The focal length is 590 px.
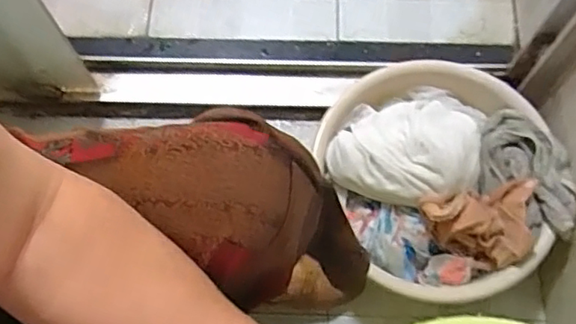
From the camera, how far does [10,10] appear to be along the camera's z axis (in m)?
0.68

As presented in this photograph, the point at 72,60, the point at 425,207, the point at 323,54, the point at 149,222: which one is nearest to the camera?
the point at 149,222

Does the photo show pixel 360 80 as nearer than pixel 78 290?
No

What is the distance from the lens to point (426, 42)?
93.6 cm

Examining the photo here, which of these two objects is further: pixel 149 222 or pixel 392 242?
pixel 392 242

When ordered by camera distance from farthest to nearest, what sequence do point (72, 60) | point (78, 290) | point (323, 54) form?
point (323, 54), point (72, 60), point (78, 290)

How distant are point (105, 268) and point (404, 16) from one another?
0.75 metres

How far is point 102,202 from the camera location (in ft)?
1.13

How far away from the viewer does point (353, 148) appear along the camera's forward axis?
2.401 ft

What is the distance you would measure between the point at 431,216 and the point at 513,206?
0.356ft

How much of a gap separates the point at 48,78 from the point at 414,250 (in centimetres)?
55.8

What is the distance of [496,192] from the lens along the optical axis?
0.75 meters

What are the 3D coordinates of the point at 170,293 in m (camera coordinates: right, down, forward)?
(-0.067, 0.075, 0.333)

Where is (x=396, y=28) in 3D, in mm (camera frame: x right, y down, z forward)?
(174, -214, 939)

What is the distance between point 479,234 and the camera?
2.353 ft

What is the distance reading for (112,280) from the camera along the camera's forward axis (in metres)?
0.33

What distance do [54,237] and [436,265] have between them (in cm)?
52.3

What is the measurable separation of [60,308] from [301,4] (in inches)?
28.75

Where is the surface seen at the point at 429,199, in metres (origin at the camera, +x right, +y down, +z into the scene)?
(0.169, 0.045, 0.704)

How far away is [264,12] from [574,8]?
460mm

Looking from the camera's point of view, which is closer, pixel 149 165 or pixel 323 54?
pixel 149 165

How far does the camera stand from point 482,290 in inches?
28.18

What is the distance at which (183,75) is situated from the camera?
35.33 inches
